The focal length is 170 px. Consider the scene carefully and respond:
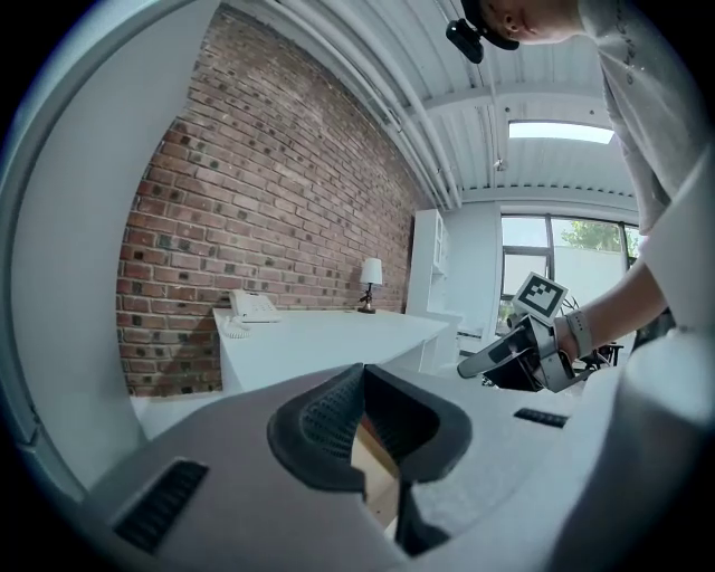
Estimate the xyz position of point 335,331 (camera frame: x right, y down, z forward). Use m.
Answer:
(-0.090, 0.173, 0.603)

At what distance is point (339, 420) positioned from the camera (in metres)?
0.077

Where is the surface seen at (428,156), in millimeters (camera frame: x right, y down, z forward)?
(789, -1477, 1610)

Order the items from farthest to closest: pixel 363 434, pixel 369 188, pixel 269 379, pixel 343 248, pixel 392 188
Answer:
pixel 392 188 > pixel 369 188 > pixel 343 248 > pixel 363 434 > pixel 269 379

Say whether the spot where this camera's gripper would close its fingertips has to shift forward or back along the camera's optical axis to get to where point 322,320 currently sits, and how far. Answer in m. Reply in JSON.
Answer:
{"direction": "forward", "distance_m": 0.637}

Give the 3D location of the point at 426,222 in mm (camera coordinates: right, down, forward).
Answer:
(752, -702, 1798)

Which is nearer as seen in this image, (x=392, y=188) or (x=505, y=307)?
(x=392, y=188)

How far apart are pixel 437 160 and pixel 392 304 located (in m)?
1.994

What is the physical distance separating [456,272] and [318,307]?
2.524 metres

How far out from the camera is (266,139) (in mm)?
610

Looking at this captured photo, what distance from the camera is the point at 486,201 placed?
2430 mm

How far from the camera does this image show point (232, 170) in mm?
538

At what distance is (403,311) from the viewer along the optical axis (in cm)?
197.3

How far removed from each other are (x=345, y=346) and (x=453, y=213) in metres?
3.218

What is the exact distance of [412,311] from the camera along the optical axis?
1800mm

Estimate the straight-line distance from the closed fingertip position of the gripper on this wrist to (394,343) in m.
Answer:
0.478

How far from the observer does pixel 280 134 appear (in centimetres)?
65.9

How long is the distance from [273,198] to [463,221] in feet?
9.988

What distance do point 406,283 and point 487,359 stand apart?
181.0 cm

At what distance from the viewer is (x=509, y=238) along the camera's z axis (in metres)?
2.375

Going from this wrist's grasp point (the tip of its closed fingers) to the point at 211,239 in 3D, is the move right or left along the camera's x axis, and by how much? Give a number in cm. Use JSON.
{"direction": "left", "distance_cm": 59.4}

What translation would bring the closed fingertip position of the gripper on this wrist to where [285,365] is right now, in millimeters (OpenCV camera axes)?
(-151, 103, 179)

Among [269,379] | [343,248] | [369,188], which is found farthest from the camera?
[369,188]

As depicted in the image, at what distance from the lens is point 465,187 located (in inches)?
98.83

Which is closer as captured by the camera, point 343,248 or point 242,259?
point 242,259

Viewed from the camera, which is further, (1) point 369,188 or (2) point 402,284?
(2) point 402,284

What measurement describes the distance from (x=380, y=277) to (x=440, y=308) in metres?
1.501
